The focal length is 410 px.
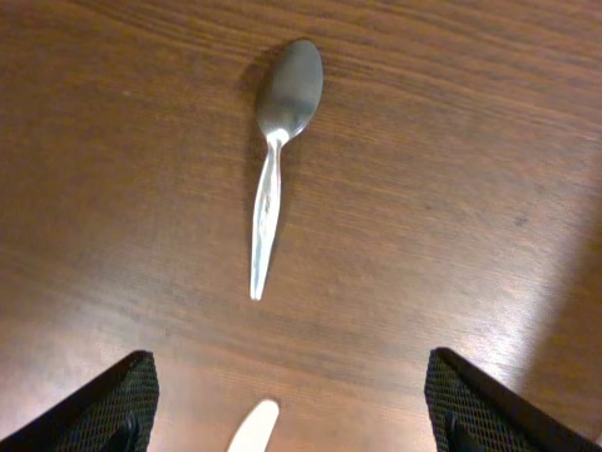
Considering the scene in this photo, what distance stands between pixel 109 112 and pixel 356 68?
0.392 ft

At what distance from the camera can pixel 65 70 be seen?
191 millimetres

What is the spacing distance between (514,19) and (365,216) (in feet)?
0.348

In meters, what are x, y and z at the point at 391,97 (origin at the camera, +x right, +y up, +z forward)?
(0.041, 0.058, 0.185)

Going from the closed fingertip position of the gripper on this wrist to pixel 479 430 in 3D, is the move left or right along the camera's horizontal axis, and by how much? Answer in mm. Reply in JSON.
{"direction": "right", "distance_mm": 33}

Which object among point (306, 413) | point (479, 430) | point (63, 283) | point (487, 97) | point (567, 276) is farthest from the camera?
point (306, 413)

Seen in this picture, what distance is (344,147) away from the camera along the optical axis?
19.5cm

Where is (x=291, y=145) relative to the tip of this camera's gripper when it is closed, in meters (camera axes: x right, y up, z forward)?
(-0.002, 0.073, 0.101)

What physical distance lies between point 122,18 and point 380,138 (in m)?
0.130

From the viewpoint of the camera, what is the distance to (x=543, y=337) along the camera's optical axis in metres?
0.225

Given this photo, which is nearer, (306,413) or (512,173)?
(512,173)

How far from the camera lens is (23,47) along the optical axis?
0.619 ft

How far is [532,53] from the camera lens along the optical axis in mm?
175

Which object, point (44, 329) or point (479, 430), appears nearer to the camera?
point (479, 430)

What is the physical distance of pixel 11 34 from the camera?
187 millimetres

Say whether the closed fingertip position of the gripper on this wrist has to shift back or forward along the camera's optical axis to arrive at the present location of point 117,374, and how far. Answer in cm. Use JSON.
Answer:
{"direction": "back", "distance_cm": 1.7}

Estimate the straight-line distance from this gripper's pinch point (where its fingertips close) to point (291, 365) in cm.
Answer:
15.6

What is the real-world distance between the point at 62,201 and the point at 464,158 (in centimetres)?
20.7

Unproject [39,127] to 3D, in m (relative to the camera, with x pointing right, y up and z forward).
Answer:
(-0.131, 0.049, 0.201)

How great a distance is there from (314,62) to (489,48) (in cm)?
7.6

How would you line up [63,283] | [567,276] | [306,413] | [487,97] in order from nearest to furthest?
[487,97]
[567,276]
[63,283]
[306,413]

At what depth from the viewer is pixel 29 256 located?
0.746ft

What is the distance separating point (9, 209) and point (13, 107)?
0.056 metres

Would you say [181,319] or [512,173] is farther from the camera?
[181,319]

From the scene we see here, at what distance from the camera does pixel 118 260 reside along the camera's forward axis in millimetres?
225

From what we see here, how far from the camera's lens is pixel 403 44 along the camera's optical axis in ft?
0.582

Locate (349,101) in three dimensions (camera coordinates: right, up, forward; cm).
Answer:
(2.2, 5.7, 18.7)
